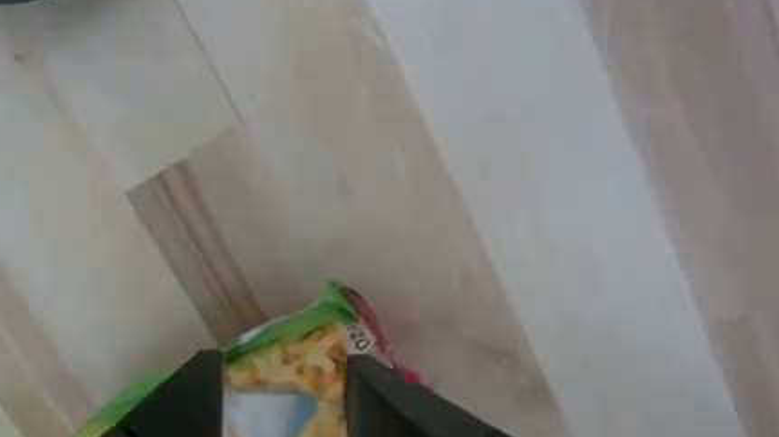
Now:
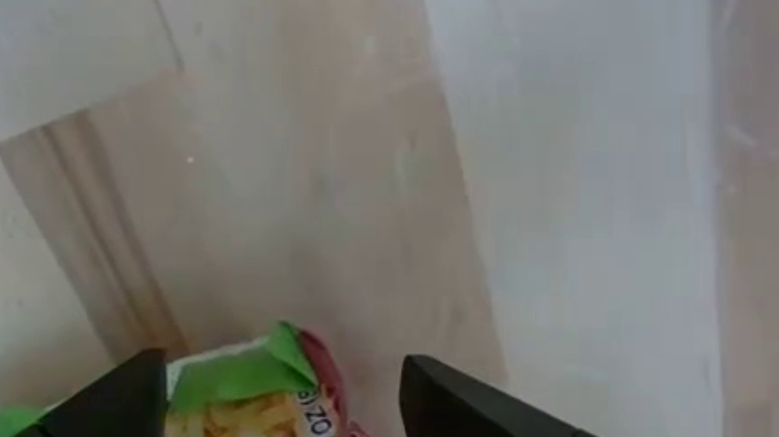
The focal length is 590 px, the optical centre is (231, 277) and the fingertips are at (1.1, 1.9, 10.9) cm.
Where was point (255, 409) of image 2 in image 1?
[316, 337]
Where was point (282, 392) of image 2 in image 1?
[332, 323]
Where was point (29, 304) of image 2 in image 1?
[153, 304]
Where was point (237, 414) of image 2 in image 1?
[304, 343]
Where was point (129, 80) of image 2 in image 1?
[209, 136]
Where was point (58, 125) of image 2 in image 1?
[167, 172]
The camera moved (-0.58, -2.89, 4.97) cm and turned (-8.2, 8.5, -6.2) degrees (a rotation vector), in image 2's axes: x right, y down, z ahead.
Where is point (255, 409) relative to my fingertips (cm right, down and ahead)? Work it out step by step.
Same point in image 1: (316, 337)
Lens distortion: small
Corrected for the turn = (316, 337) rotated by (8.2, -8.5, 6.2) degrees = (225, 256)
Disparity in y = 256 - 409 = -153 px
Pixels from centre = 256 - 277 = -21 px
Depth = (focal length * move down - pixels from centre * move ahead) / disparity = (590 * (-2.89) - (-21) * 4.97) / (-153) = (-1705.1 - (-104.37)) / (-153) = -1600.73 / (-153) = 10.5 cm
Right of the camera = (x - centre x) * depth / focal length = (255 - 231) * 10.5 / 590 = 0.4 cm
Down from the camera = (y - centre y) * depth / focal length = (409 - 277) * 10.5 / 590 = 2.3 cm
From the fingertips = (right, down, depth) - fingertips = (0.4, 2.3, 10.5) - (1.1, 1.9, 10.9) = (-0.7, 0.4, -0.4) cm
Between the fingers? yes
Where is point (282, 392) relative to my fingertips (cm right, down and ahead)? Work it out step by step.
Same point in image 1: (332, 323)
Lens distortion: small
Corrected for the turn = (332, 323) rotated by (8.2, -8.5, 6.2) degrees = (243, 244)
Disparity in y = 244 - 392 = -148 px
Pixels from centre = 244 - 277 = -33 px
Depth = (focal length * move down - pixels from centre * move ahead) / disparity = (590 * (-2.89) - (-33) * 4.97) / (-148) = (-1705.1 - (-164.01)) / (-148) = -1541.09 / (-148) = 10.4 cm
Right of the camera = (x - centre x) * depth / focal length = (282 - 231) * 10.4 / 590 = 0.9 cm
Down from the camera = (y - centre y) * depth / focal length = (392 - 277) * 10.4 / 590 = 2.0 cm
From the fingertips = (right, down, depth) - fingertips = (0.9, 2.0, 10.4) - (1.1, 1.9, 10.9) = (-0.2, 0.1, -0.5) cm
Between the fingers? yes
